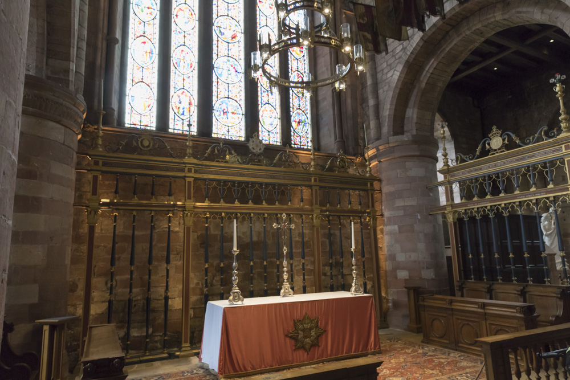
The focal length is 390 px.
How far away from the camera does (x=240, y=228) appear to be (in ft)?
24.1

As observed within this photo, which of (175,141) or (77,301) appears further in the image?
(175,141)

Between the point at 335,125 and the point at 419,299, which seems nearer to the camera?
the point at 419,299

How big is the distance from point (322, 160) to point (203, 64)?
3.29m

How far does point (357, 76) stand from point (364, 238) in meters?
3.90

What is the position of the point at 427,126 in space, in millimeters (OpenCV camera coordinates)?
(3068, -1360, 8445)

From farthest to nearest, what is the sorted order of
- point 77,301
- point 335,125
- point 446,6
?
point 335,125, point 446,6, point 77,301

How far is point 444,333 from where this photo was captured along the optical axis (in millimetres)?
6070

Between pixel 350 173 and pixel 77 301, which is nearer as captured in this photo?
pixel 77 301

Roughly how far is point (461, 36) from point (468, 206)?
332cm

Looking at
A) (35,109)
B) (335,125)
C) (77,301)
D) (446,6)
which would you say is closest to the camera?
(35,109)

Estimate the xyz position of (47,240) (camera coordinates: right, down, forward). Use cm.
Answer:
(-293, 62, 485)

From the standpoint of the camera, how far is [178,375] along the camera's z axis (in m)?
4.96

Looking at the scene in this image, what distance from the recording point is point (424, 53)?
8.12 meters

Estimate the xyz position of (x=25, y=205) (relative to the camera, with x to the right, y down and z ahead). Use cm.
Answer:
(-308, 18, 466)

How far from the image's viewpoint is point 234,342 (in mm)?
4484

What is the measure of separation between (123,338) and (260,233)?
9.53ft

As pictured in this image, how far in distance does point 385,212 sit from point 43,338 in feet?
20.8

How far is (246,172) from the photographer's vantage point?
6863mm

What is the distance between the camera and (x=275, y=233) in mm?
7602

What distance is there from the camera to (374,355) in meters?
5.64

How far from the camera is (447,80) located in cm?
839

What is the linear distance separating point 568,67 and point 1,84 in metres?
13.5
